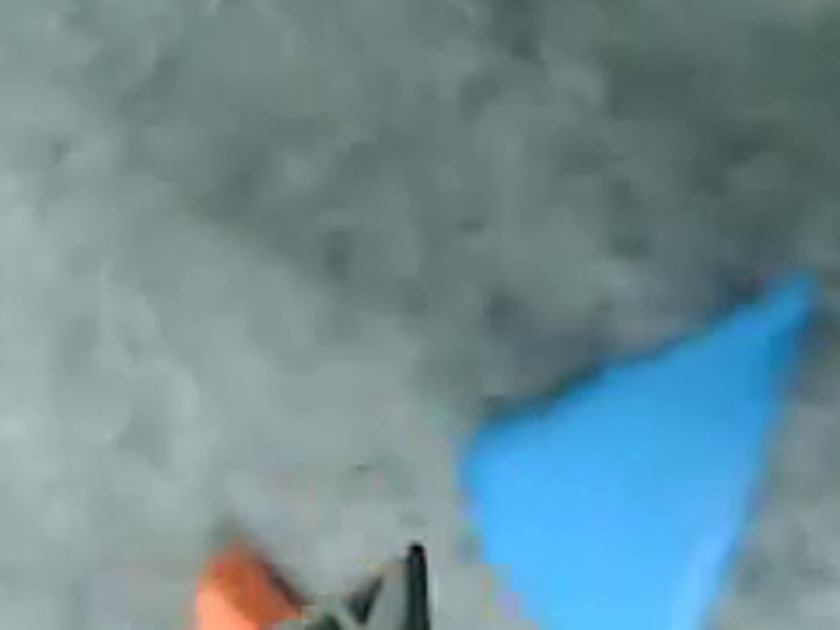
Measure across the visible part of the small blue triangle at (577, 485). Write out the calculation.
Physical span ≈ 2.8 cm
Edges: (471, 450), (737, 538)
Apparent span = √((737 - 471)² + (538 - 450)²) = 280 px
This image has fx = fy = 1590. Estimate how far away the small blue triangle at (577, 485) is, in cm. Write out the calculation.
Depth = focal length · physical span / apparent span = 1590 · 2.8 / 280 = 15.9 cm
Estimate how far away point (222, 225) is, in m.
0.16
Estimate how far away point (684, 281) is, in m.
0.15
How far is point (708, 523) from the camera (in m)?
0.15
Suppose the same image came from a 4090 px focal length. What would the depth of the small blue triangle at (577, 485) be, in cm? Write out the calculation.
Depth = focal length · physical span / apparent span = 4090 · 2.8 / 280 = 40.9 cm
